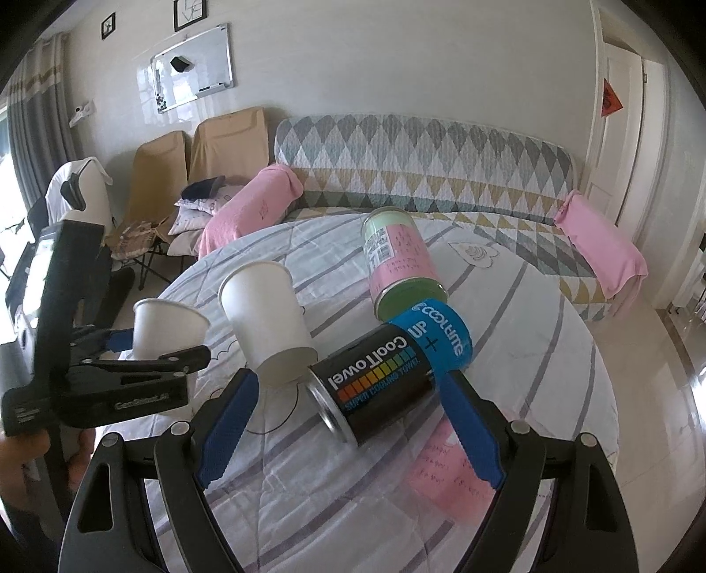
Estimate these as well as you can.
Question: what depth is the spot at pixel (187, 101) at
Use a full sentence.
Answer: The estimated depth of the spot at pixel (187, 101) from the camera is 105.3 cm.

Question: How far is the sofa @ (423, 168) from the spot at pixel (495, 213)? Use a full sentence.
Answer: In the real scene, the sofa @ (423, 168) and the spot at pixel (495, 213) are separated by 42.0 cm, point to point.

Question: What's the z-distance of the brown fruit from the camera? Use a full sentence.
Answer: I don't see the brown fruit anywhere in the frame.

